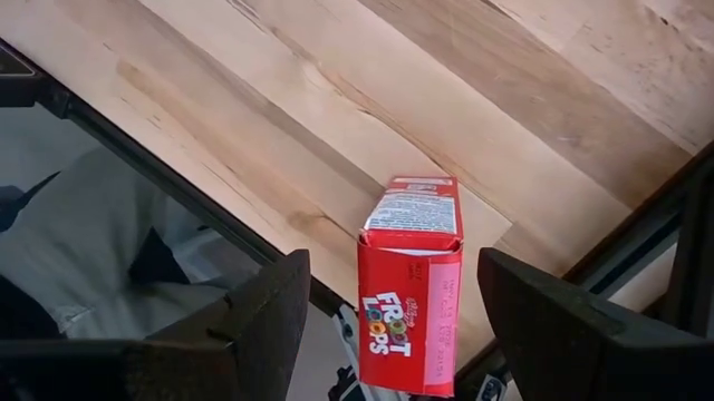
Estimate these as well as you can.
The depth of pixel <257, 309> is 67 millimetres.
Looking at the red cereal box at <409, 283> and pixel <333, 289>, the one further back is pixel <333, 289>.
Pixel <502, 182> and the red cereal box at <409, 283> sit about 134 millimetres from each other.
The distance from the camera to pixel <412, 360> comes out to 150 millimetres.
Measured from the camera, pixel <470, 181> is 249 millimetres away.
